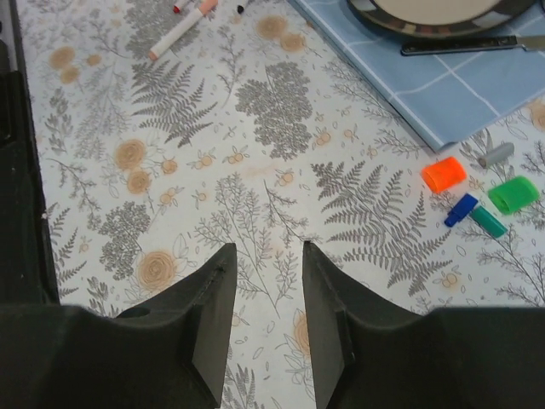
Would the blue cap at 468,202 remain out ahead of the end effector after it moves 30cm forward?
nope

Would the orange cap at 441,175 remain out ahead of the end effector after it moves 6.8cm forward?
yep

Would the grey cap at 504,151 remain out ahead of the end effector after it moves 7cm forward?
yep

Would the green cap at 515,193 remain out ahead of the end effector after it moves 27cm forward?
nope

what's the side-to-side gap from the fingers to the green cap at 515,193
21.4cm right

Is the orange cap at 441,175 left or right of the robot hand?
right

